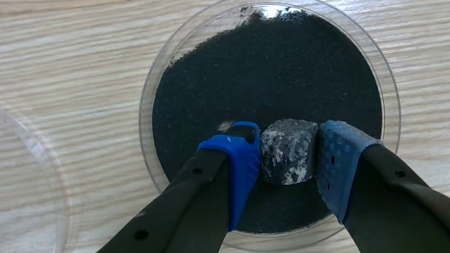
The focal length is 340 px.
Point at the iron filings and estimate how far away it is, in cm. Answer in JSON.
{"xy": [263, 70], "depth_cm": 12.9}
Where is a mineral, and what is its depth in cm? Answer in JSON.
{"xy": [284, 146], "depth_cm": 13.6}
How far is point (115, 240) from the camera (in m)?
0.074
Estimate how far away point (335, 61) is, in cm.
13.0
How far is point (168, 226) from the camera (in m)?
0.078
